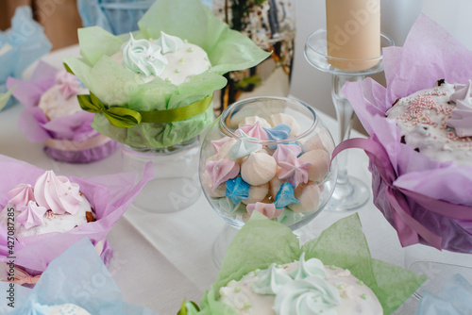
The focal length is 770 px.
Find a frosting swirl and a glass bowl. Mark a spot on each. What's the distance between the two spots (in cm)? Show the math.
Frosting swirl: pixel (57, 193), depth ≈ 79.1 cm
Glass bowl: pixel (267, 162), depth ≈ 73.2 cm
Offset in the image plane ≈ 21.5 cm
Depth offset = 79.1 - 73.2 = 5.9 cm
Total distance = sqrt(offset in the image plane^2 + depth offset^2) = sqrt(21.5^2 + 5.9^2) = 22.3 cm
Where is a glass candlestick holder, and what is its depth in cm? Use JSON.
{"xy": [344, 111], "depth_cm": 89.3}
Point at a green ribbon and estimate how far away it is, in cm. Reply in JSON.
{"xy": [142, 115], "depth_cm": 84.1}
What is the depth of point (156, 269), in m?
0.824
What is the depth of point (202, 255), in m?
0.842
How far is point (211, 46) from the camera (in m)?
0.940
